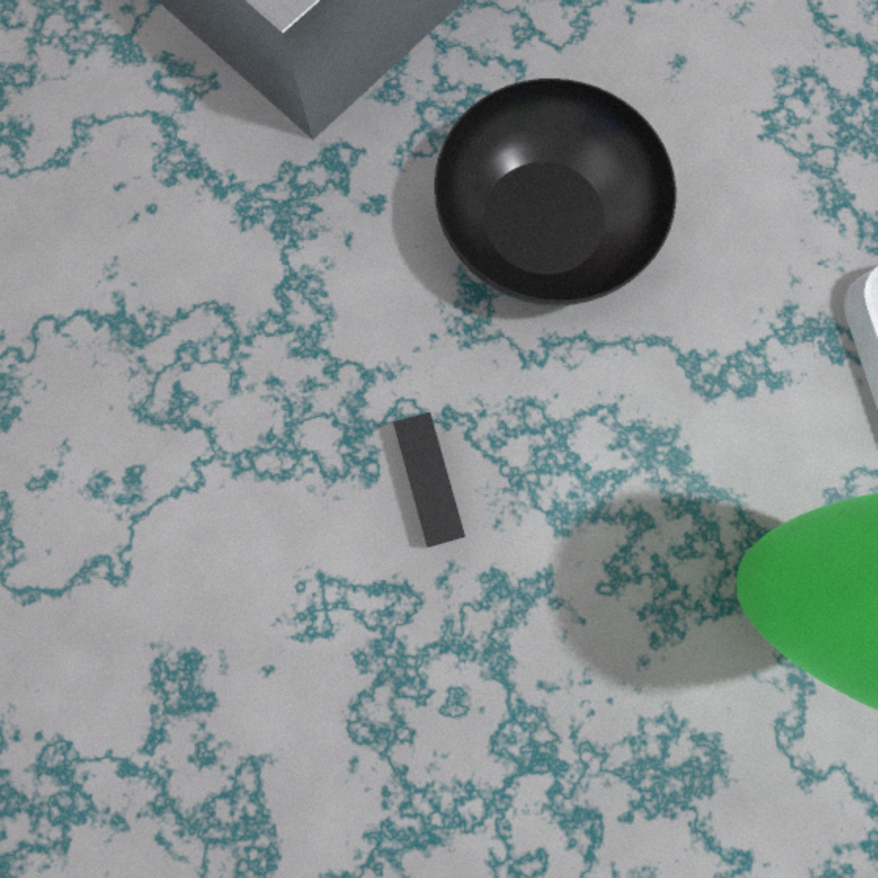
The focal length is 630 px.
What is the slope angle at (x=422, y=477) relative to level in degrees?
0°
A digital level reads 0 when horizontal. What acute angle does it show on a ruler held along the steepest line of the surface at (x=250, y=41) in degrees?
90°
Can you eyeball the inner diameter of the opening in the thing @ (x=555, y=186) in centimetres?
11.6 centimeters
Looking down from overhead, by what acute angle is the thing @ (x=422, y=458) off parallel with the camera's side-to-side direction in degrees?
74°
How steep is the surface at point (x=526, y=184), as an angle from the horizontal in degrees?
0°
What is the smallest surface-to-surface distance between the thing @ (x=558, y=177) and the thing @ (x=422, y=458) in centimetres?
6.7 centimeters
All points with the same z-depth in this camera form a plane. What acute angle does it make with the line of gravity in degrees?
81°
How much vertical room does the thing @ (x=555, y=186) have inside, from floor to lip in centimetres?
2.9 centimeters
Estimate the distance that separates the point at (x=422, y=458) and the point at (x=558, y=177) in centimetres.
17.1 centimeters
